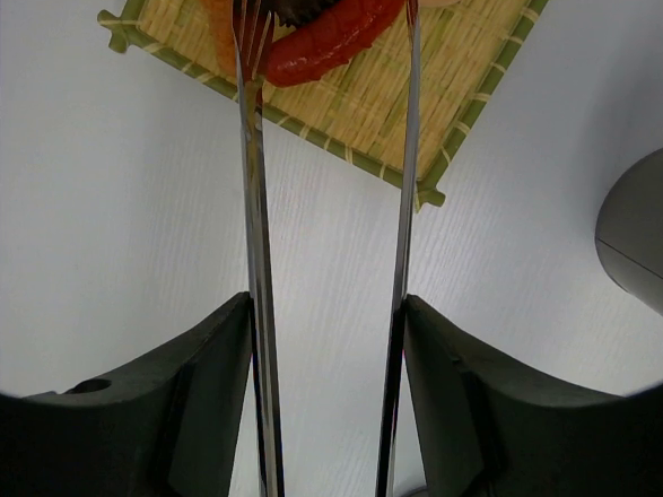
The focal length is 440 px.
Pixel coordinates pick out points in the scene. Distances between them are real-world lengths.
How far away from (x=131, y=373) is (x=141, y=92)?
0.822ft

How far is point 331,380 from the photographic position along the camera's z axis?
1.095 ft

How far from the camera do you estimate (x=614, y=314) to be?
11.64 inches

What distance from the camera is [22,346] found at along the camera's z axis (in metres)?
0.354

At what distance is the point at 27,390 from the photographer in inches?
14.49

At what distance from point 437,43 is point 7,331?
0.384m

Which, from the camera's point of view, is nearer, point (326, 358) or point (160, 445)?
point (160, 445)

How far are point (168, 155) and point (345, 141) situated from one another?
0.391ft

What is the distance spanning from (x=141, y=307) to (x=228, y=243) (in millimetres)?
89

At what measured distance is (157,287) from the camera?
32.5 cm

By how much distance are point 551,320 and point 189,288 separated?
0.258 meters

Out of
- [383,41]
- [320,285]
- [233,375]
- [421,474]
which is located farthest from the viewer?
[421,474]

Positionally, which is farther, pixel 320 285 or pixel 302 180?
pixel 320 285

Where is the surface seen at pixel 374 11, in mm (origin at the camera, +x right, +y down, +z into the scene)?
(23, -125, 232)

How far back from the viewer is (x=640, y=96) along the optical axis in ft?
0.836

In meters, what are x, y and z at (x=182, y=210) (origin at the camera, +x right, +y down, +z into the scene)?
(-0.103, -0.026, 0.305)

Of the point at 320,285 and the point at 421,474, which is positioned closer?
the point at 320,285

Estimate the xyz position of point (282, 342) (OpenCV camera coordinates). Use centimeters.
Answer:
(-3.6, 7.0, 32.8)

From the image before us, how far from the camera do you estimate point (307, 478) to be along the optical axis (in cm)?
36.4

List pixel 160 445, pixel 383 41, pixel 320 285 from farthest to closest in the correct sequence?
1. pixel 320 285
2. pixel 383 41
3. pixel 160 445

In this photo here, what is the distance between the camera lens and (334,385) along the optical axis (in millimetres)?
335

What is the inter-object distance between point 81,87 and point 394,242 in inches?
9.02

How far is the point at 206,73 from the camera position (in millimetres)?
265
